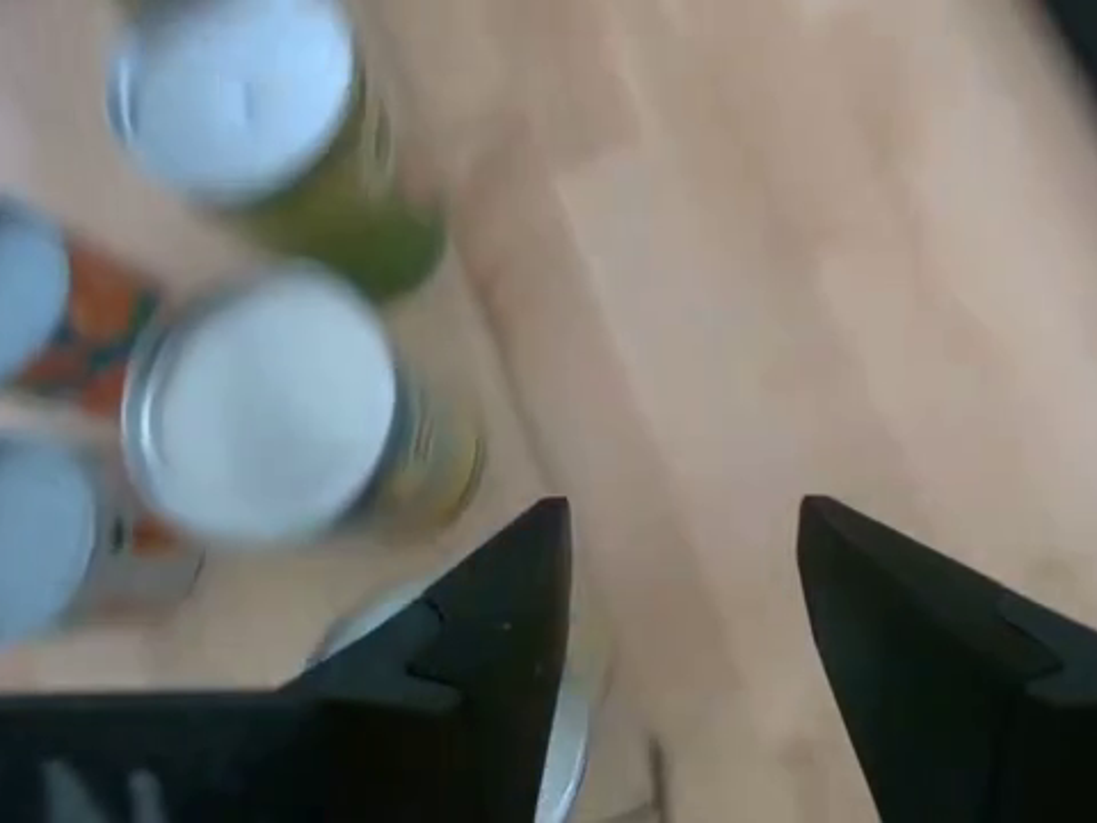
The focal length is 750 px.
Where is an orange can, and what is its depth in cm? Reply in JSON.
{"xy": [23, 309], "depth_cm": 24.1}
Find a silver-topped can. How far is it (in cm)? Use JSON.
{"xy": [30, 549], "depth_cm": 22.4}
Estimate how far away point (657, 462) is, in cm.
31.7
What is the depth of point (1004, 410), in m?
0.315
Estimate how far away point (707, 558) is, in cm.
30.9
